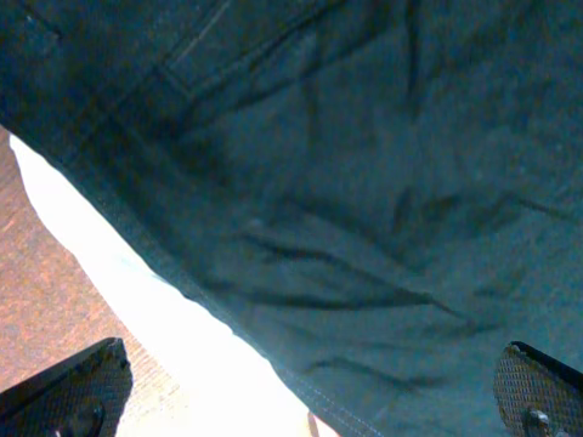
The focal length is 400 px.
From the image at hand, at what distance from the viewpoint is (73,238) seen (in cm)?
20.7

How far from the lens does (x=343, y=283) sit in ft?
0.66

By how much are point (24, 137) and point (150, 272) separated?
0.278ft

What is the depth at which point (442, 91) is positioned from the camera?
0.17 meters

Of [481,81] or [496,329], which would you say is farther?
[496,329]

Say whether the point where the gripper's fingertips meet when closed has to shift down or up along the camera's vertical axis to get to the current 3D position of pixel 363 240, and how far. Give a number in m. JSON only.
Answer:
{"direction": "up", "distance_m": 0.023}

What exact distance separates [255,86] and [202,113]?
27mm

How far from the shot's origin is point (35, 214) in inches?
8.51

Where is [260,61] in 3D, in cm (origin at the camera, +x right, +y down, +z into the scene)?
(-1.3, -7.0, 17.5)

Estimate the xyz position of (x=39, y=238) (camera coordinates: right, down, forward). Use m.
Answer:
(-0.136, 0.011, 0.220)

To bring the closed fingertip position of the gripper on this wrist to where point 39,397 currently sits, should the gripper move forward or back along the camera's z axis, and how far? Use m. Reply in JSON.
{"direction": "back", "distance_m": 0.028}

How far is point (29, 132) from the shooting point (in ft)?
0.60

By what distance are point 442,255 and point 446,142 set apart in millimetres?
56

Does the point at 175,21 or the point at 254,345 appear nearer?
the point at 175,21

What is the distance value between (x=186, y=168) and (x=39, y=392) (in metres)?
0.13

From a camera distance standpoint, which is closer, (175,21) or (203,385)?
(175,21)

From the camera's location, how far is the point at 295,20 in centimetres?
17.0

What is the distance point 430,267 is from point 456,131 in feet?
0.22

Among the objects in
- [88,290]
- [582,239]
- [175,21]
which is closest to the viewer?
[175,21]

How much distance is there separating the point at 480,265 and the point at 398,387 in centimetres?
8.2

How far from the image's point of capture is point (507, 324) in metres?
0.20

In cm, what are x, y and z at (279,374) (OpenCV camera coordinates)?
(-0.6, 8.4, 21.3)

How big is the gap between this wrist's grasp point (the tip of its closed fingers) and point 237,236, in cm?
10.7

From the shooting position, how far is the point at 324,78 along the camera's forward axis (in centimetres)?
17.6

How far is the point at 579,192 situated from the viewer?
185 mm

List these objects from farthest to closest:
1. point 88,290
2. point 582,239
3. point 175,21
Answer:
point 88,290, point 582,239, point 175,21

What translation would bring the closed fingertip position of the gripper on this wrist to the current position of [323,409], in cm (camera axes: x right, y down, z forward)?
(1.3, 7.3, 12.5)
